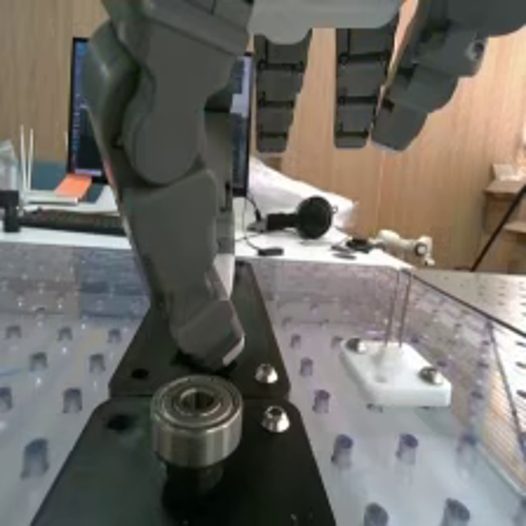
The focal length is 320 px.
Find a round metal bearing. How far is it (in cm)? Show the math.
Pixel: (198, 416)
Edges: (151, 422), (240, 422)
Size in the image = 240 - 151 = 89 px
True size ≈ 2.2 cm
Distance = focal length × true size / size in the image = 320 × 2.2 / 89 = 7.9 cm
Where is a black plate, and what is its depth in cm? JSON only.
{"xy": [275, 470], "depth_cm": 8.8}
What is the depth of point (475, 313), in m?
0.255
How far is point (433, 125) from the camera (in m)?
2.692
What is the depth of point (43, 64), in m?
2.405
